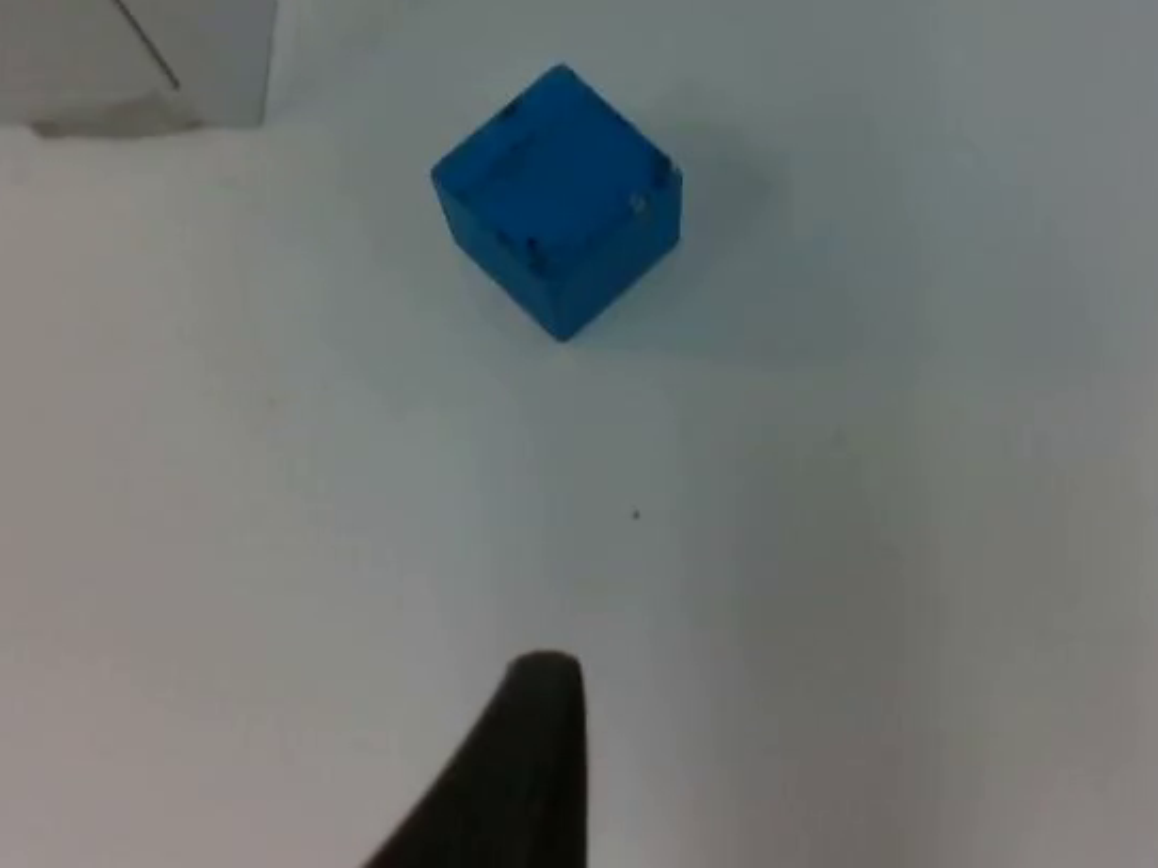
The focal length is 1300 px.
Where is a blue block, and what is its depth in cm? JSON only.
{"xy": [559, 197], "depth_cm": 34.9}
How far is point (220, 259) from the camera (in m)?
0.401
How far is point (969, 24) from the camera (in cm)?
42.1
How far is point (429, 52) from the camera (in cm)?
42.3
